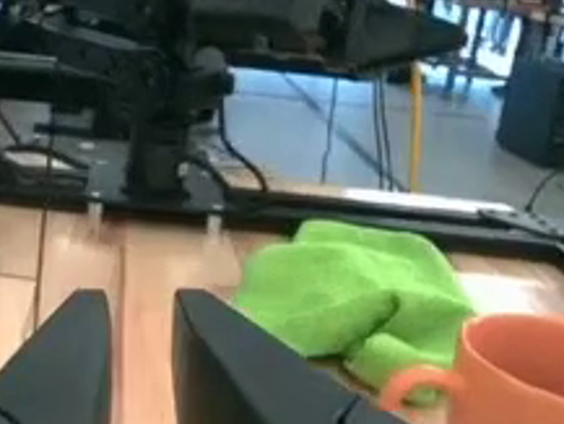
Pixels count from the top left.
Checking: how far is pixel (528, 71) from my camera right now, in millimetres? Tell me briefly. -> Pixel (528, 71) appears at a camera distance of 5600 millimetres.
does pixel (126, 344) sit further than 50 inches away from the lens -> no
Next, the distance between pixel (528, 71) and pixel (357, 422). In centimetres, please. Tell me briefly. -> The direct distance between pixel (528, 71) and pixel (357, 422) works out to 577.8 centimetres.
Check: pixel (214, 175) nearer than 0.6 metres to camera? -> no
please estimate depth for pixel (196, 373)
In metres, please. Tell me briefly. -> The camera is separated from pixel (196, 373) by 0.095 metres.
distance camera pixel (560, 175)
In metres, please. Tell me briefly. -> Seen from the camera, pixel (560, 175) lies at a depth of 5.407 metres.
